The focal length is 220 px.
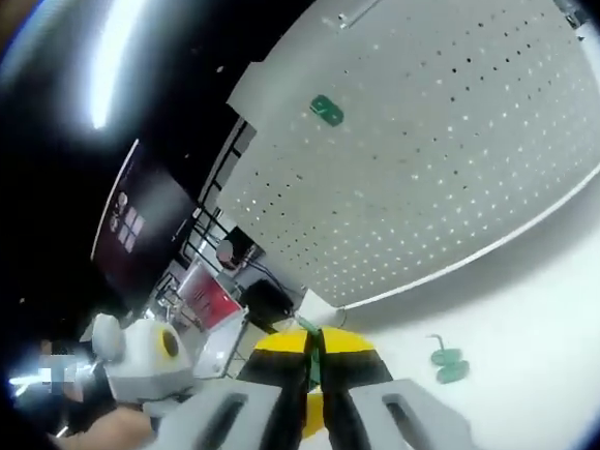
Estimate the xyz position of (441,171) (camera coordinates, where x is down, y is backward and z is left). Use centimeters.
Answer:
(-6.8, -22.8, -17.6)

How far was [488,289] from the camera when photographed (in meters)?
0.213

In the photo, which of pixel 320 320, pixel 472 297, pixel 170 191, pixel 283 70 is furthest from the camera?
pixel 283 70

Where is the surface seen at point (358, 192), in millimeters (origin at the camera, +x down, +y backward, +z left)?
(-45, -296, -81)

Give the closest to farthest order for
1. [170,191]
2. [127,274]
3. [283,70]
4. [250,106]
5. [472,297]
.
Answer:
[472,297]
[170,191]
[127,274]
[283,70]
[250,106]

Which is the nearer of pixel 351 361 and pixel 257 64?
pixel 351 361

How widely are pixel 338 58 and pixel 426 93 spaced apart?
109 millimetres

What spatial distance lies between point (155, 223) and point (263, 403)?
0.707 m

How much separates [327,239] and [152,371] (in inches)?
12.55

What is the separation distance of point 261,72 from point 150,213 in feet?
9.008

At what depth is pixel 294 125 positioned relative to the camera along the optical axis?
27.2 cm

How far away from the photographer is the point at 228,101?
2789mm

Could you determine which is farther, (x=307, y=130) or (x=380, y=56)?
(x=307, y=130)

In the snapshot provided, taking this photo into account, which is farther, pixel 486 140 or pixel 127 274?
pixel 127 274

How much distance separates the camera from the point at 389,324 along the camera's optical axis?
0.337 m

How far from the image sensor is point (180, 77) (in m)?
1.728

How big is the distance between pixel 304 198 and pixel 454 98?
256 millimetres

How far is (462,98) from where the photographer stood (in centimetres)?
16.5

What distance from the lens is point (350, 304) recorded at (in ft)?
1.572

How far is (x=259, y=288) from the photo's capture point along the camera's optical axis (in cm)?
256.0

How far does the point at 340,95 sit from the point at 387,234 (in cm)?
21.1

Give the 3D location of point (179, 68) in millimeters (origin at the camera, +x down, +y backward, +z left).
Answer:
(-1645, -1611, 1306)

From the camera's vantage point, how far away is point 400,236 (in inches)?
12.15
